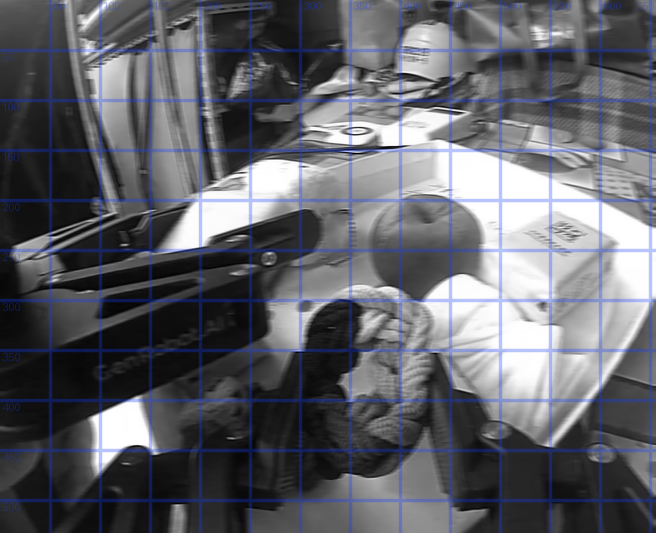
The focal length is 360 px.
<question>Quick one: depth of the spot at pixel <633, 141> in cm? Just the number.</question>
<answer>47.0</answer>
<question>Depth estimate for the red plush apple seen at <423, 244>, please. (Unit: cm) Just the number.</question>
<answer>18.7</answer>
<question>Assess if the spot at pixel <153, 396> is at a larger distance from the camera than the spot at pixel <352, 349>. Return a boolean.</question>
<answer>True</answer>
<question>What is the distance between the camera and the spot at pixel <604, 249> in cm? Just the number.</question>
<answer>15.3</answer>
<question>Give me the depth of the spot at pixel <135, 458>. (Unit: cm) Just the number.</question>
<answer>6.6</answer>
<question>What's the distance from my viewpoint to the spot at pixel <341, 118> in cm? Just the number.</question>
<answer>59.1</answer>
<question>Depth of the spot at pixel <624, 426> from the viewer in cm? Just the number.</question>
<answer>11.9</answer>
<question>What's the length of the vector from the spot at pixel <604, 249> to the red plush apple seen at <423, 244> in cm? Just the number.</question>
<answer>10.4</answer>
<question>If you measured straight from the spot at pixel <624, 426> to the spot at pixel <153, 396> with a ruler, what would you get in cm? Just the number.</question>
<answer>22.1</answer>
